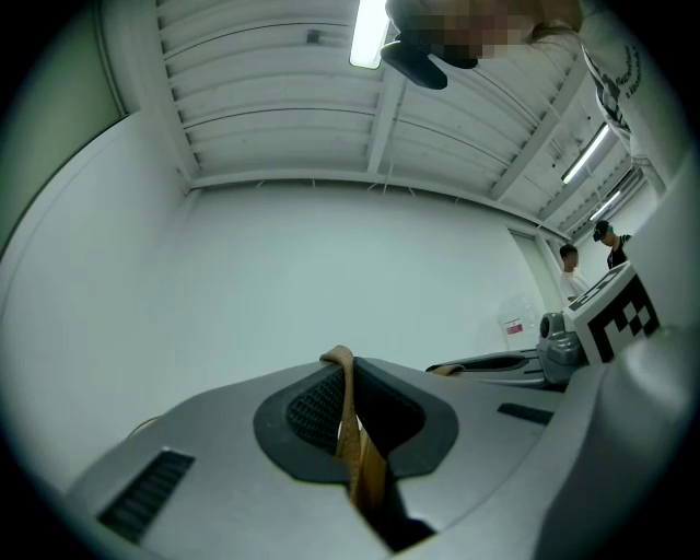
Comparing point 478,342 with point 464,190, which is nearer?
point 478,342

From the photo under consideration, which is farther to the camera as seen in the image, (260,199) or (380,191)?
(380,191)

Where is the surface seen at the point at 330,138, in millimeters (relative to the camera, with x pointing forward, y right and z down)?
(1489, -222, -1548)

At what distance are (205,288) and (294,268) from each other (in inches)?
30.60

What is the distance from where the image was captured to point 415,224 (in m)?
1.727

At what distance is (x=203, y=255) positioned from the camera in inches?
47.61

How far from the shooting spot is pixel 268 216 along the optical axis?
151.1 cm

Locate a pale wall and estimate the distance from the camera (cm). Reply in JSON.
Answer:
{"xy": [327, 273], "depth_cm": 131.2}

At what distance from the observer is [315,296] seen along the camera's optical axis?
1211 mm

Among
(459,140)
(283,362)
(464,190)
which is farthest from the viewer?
(464,190)

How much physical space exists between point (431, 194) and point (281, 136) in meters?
2.070

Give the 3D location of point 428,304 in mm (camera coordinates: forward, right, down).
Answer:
(1300, 646, 217)

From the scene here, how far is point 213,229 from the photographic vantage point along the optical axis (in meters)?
1.350

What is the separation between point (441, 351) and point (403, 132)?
2233mm

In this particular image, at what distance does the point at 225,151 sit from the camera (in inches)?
53.74

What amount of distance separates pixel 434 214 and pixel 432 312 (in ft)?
4.221

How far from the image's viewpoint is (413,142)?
1543 mm

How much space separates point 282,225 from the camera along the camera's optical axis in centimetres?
147.5
